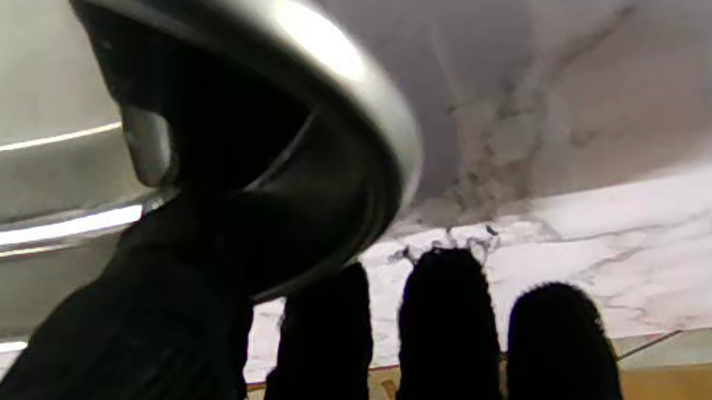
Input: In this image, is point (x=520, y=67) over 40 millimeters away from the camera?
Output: yes
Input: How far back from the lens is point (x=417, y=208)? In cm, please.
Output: It's about 14.1 centimeters away.
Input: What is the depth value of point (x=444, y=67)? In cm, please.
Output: Depth: 9.6 centimeters.
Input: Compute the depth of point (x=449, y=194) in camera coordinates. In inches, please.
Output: Looks like 5.6 inches.
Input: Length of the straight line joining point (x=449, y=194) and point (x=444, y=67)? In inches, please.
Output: 1.9 inches or so.
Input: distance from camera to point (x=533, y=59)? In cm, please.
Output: Looks like 9.7 centimeters.
